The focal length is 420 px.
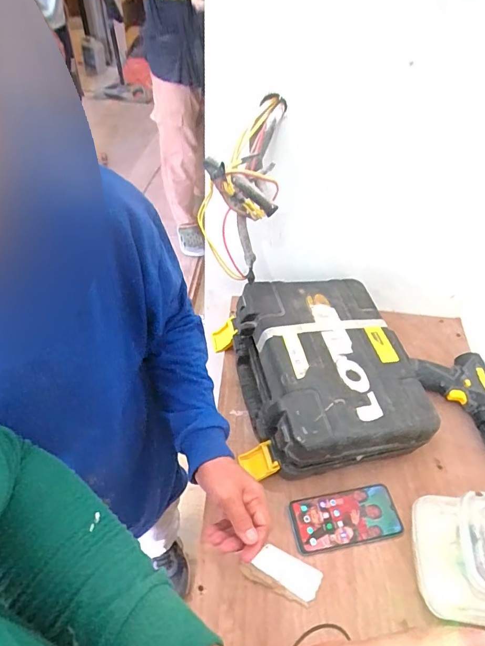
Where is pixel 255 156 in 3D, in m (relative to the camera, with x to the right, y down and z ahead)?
(0.018, -0.233, 0.584)

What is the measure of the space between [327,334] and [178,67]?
40.87 inches

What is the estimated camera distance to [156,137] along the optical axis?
2340mm

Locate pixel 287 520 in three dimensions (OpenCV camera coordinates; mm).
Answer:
(67, 298, 626)

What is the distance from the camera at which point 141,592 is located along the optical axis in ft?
0.90

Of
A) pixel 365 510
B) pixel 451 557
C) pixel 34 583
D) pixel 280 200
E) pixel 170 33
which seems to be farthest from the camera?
pixel 170 33

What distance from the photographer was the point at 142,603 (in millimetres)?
269

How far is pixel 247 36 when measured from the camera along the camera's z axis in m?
0.55

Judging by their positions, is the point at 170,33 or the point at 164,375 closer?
the point at 164,375

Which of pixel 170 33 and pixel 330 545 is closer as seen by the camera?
pixel 330 545

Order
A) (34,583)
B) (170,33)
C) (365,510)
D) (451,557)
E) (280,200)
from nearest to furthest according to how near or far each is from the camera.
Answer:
(34,583), (451,557), (365,510), (280,200), (170,33)

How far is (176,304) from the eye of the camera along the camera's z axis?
532 millimetres

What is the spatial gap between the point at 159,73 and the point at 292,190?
859 millimetres

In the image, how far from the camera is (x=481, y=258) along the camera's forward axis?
33.81 inches

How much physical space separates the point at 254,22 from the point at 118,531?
61.7 centimetres

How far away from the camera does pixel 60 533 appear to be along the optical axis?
303mm

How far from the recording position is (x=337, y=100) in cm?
63.8

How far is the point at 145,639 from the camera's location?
25.2cm

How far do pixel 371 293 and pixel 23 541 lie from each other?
2.314ft

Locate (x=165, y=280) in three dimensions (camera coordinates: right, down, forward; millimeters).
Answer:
(-90, -49, 481)

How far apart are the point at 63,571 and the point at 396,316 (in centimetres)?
76.9

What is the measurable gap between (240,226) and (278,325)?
0.17 meters

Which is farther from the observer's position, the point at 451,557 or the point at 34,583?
the point at 451,557
